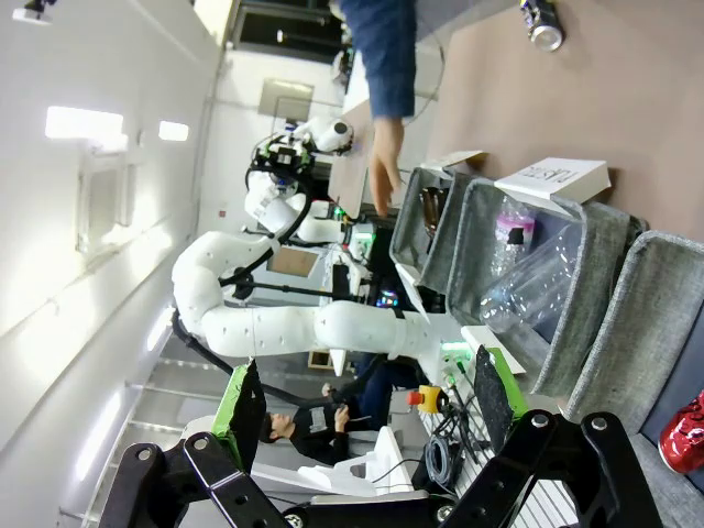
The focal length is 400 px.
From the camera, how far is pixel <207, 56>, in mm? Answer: About 4286 mm
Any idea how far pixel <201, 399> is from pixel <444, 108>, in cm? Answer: About 409.4 cm
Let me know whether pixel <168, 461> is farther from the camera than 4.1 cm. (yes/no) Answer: Yes
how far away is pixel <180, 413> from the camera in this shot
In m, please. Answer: About 3.938 m
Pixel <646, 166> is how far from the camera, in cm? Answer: About 35.1 cm
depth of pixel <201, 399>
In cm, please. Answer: About 407.6 cm
